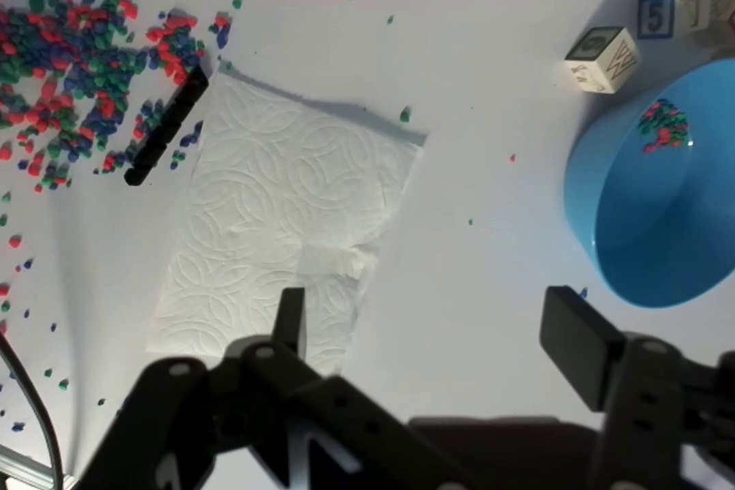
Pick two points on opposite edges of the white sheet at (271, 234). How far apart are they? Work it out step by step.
True size: about 16.7 cm
Opposite edges: (233, 339), (318, 111)
Size in pixels = sqrt((318 - 233)^2 + (339 - 111)^2) = 243 px
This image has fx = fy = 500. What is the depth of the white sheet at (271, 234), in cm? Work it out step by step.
Distance = focal length * true size / size in pixels = 500 * 16.7 / 243 = 34.4 cm
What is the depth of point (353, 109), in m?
0.322
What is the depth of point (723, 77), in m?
0.343
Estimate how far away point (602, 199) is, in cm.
40.1
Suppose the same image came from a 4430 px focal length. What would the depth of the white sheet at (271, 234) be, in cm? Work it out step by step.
Distance = focal length * true size / size in pixels = 4430 * 16.7 / 243 = 304.4 cm
